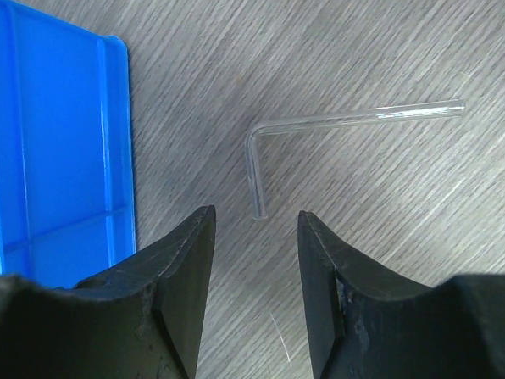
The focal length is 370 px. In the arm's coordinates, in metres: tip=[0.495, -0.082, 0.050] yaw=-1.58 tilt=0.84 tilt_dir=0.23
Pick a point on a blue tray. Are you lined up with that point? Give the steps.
Blue tray: pixel (18, 201)
Spot straight below the gripper: (272, 206)
Error right in the picture ≈ -0.071 m
Error up in the picture ≈ 0.010 m
Picture right, in the arm's axes = (cos(yaw), sin(yaw)) = (cos(-1.58), sin(-1.58)) = (-0.009, -1.000)
Picture up, in the arm's axes = (-sin(yaw), cos(yaw)) = (1.000, -0.009)
Move = error right × picture right + error up × picture up = -0.071 × (-0.009, -1.000) + 0.010 × (1.000, -0.009) = (0.011, 0.071) m
Goal = tip + move = (0.495, -0.082) + (0.011, 0.071) = (0.506, -0.011) m
Distance to move = √(0.011² + 0.071²) = 0.072 m
Lined up (within 0.02 m)? 0.072 ≥ 0.02, so no
